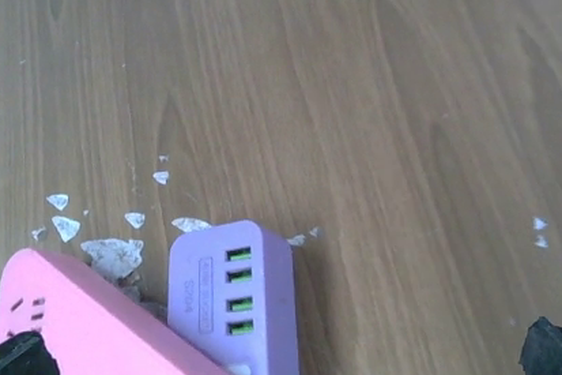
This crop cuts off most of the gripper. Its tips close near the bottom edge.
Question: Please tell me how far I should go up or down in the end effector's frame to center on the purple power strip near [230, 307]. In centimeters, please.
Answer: Go 7.9 cm down.

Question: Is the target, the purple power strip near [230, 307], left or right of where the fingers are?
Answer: Left, no doubt.

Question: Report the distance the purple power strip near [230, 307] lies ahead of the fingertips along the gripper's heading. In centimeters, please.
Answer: Looks like 10.8 cm.

